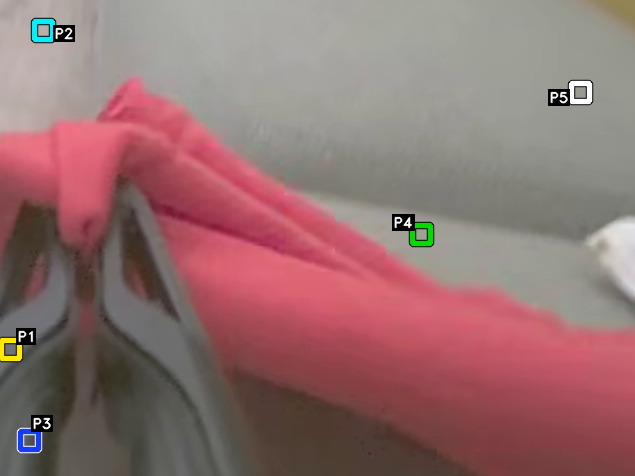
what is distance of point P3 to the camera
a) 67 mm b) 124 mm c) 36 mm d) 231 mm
a)
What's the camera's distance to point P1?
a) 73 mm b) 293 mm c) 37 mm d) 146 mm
a)
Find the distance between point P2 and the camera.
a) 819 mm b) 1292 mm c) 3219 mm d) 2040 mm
b)
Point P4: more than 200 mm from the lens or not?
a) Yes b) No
a)
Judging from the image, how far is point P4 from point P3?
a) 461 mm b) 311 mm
b)
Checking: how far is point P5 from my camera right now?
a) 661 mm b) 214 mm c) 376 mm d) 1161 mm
a)
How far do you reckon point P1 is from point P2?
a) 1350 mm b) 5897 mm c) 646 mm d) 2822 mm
a)
